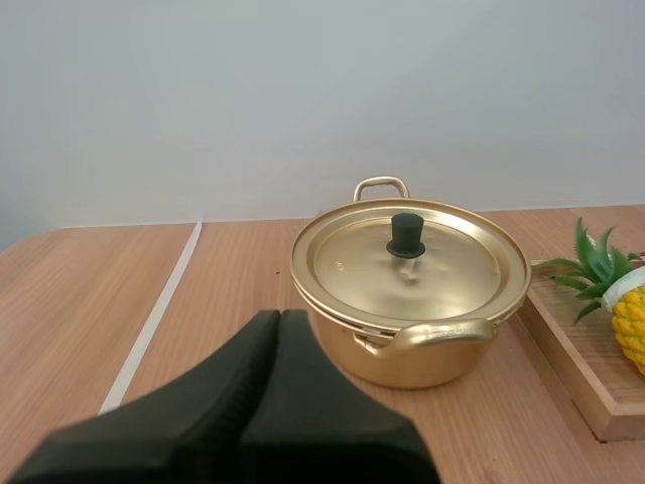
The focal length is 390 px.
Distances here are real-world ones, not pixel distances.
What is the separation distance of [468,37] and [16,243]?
22.34 inches

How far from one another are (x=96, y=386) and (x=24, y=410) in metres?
0.04

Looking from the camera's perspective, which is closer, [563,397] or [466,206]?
[563,397]

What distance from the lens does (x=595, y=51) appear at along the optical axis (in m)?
0.41

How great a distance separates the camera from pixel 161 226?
498 mm

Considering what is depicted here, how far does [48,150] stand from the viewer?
0.45m

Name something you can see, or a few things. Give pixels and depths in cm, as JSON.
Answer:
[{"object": "black knob", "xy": [405, 235], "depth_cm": 27.5}, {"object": "gold pot", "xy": [413, 304], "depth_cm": 24.5}]

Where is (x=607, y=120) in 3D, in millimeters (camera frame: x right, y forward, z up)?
(320, 447, 139)

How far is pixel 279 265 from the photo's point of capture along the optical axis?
415 mm

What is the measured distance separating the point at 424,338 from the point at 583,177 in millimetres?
409

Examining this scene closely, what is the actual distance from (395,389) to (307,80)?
0.32 metres

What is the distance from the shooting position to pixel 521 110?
0.44 metres

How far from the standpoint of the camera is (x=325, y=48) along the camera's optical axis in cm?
40.0

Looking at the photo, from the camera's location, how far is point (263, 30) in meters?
0.39

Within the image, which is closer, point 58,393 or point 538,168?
point 58,393

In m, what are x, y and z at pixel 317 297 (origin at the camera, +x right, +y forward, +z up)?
(-0.008, 0.253, -0.037)

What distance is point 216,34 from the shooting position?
1.276 feet
